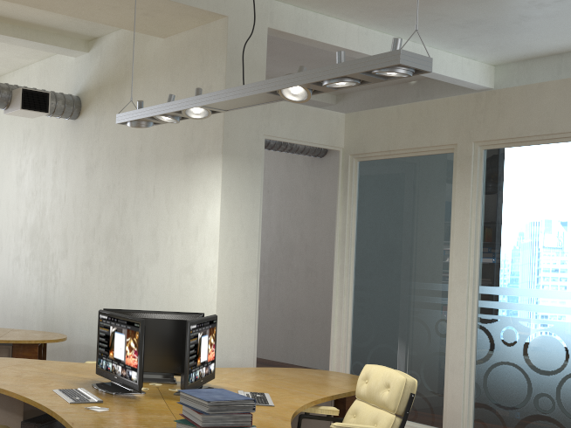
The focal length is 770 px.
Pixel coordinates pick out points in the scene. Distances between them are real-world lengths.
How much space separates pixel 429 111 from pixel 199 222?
2.55 metres

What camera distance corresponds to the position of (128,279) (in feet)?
28.7

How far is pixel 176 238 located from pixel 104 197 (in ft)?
5.09

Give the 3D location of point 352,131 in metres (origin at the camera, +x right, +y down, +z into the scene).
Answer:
(0.70, -0.91, 8.99)

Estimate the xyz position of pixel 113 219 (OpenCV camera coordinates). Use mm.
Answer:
(-2035, 60, 9071)

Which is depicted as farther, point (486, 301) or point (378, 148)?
point (378, 148)

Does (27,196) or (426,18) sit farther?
(27,196)

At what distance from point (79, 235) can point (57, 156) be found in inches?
50.1

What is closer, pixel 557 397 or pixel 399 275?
pixel 557 397

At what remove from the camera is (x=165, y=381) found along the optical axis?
234 inches

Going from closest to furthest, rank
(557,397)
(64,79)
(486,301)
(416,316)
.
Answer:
(557,397) < (486,301) < (416,316) < (64,79)

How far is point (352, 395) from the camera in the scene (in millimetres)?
6247

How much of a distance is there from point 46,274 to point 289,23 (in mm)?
4610

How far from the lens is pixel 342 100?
511 inches

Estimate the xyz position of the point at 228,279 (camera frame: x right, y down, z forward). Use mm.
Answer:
(-569, 650, 7800)

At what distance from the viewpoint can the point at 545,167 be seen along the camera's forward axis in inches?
298

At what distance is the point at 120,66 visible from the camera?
916cm

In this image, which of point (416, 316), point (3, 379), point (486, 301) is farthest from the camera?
point (416, 316)

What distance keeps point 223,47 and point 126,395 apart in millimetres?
3933

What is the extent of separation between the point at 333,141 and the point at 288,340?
5.37 meters

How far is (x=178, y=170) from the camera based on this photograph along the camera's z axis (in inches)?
325

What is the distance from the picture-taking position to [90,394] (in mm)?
5125

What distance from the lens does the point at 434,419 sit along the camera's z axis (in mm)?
8106
